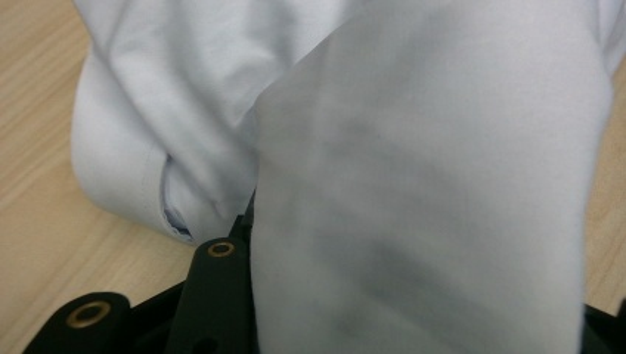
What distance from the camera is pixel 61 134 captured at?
13.8 centimetres

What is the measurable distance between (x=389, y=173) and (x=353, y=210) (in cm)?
1.1

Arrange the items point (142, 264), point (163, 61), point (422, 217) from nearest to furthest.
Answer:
point (422, 217), point (163, 61), point (142, 264)

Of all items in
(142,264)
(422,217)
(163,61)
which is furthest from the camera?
(142,264)

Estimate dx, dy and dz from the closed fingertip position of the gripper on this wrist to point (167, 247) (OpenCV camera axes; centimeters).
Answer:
(-6.6, 2.0, 1.1)

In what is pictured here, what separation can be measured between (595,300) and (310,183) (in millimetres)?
124

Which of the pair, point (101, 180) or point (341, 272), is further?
point (101, 180)

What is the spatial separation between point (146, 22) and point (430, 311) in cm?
10.9

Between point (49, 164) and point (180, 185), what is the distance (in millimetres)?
74

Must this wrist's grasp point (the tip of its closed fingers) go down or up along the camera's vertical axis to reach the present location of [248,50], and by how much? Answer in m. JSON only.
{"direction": "up", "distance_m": 0.048}

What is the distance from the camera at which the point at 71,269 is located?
121 millimetres

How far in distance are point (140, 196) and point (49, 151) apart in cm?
6.9

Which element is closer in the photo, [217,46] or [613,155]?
[217,46]

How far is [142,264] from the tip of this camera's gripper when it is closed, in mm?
80

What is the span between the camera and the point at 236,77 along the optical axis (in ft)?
0.330

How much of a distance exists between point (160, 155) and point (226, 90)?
29 millimetres

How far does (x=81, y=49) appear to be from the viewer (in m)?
0.152

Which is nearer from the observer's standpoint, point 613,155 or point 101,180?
point 101,180

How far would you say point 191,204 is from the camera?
0.106 meters

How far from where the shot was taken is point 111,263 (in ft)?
0.400

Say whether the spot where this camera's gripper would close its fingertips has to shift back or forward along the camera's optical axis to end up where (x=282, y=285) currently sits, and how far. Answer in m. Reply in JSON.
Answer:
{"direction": "back", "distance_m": 0.044}

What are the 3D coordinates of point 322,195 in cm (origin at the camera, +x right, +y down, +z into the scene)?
(0.2, 0.4, 7.3)

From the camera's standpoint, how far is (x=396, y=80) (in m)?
0.067

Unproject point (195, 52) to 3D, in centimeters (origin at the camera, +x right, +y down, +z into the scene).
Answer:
(-3.6, -3.9, 9.9)

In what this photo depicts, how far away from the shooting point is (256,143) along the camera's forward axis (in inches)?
3.97

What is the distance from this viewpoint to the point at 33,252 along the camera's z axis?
123mm

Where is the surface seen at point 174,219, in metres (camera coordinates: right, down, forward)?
(-0.046, 0.014, 0.106)
